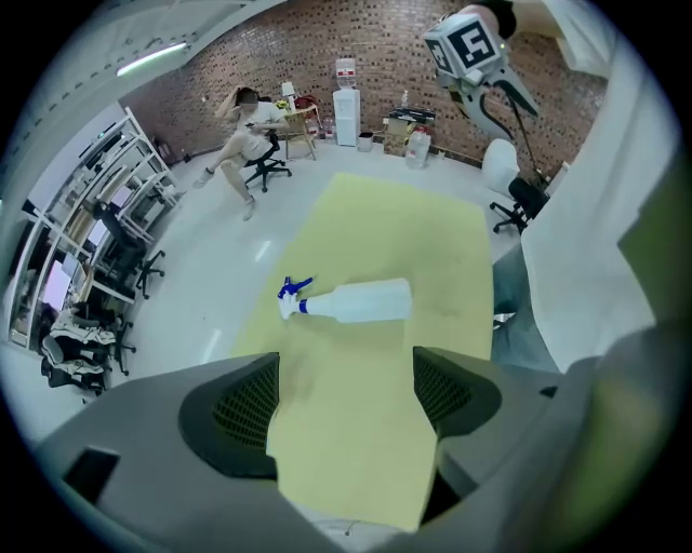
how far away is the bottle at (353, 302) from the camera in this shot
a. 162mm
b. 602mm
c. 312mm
c
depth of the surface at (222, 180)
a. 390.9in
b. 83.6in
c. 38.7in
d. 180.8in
b
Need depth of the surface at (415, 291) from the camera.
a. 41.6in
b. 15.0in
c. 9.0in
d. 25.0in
b
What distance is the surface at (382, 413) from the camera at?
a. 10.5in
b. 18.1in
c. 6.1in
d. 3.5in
a
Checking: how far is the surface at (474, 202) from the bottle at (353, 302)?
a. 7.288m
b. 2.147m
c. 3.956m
b
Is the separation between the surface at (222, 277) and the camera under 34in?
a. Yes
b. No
b
